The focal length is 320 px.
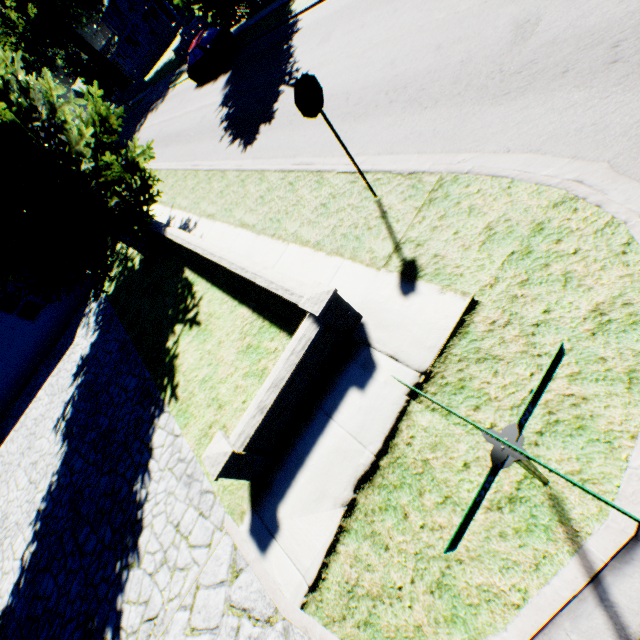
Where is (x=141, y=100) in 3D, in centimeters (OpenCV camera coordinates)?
(-2142, -2634, 3841)

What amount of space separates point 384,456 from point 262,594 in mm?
2377

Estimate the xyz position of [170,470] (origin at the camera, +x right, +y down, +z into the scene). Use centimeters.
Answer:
(-289, 291, 620)

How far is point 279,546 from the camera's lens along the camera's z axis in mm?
4145

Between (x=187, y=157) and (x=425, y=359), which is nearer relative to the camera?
(x=425, y=359)

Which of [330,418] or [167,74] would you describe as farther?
[167,74]

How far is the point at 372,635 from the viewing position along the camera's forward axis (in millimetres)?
3174

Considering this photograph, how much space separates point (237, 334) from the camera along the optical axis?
269 inches

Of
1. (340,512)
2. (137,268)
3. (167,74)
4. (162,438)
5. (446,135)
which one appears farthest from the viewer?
(167,74)

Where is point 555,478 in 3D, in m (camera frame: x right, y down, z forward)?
(2.13, 1.43, 2.89)

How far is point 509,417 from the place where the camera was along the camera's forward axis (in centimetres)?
330

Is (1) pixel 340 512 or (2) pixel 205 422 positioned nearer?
(1) pixel 340 512

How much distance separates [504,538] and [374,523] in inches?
51.3

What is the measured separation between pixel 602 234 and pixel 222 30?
23.5 m

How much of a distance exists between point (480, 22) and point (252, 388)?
8718mm

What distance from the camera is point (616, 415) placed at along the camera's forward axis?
2842 millimetres

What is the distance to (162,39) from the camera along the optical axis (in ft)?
167

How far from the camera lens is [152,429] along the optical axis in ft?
23.5

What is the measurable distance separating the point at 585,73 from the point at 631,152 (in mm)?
1799

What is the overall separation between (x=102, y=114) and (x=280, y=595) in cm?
1355

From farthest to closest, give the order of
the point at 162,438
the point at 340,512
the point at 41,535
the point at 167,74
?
the point at 167,74 > the point at 41,535 > the point at 162,438 > the point at 340,512

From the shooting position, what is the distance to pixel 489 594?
2.82 m

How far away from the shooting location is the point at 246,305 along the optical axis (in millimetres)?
7117
